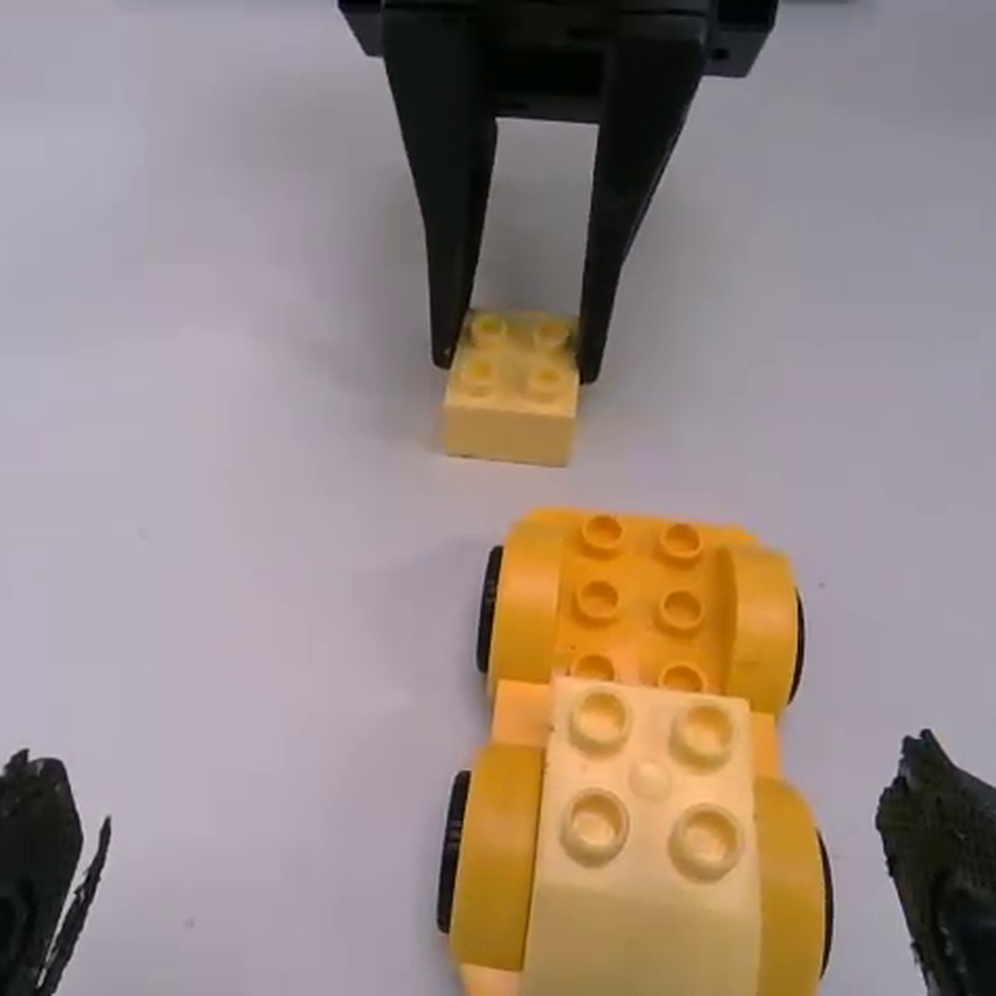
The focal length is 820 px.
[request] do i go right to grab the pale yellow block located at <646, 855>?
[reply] yes
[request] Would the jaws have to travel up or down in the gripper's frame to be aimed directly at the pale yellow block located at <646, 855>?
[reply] The gripper should go down.
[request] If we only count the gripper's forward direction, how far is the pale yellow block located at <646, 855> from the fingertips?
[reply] Roughly 0.014 m ahead of the tips.
